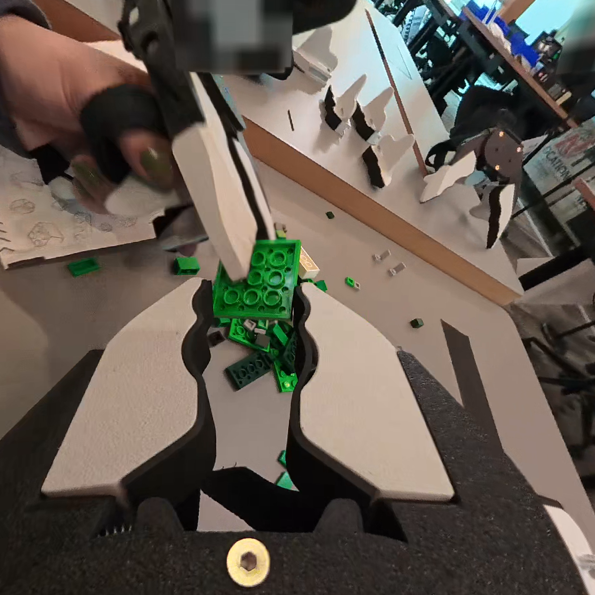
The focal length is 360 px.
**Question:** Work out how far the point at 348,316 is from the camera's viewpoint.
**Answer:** 10.9 centimeters

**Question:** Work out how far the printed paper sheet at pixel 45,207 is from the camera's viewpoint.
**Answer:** 20.8 centimeters

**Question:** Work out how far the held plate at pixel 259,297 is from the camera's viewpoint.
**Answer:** 13.3 centimeters

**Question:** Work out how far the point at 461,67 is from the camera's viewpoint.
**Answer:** 344.7 centimeters

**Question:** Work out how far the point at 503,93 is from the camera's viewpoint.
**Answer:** 319.3 centimeters

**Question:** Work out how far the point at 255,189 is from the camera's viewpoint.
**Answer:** 17.8 centimeters

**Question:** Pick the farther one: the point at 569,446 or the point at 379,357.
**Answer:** the point at 569,446

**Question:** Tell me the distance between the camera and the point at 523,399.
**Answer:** 46.8 centimeters

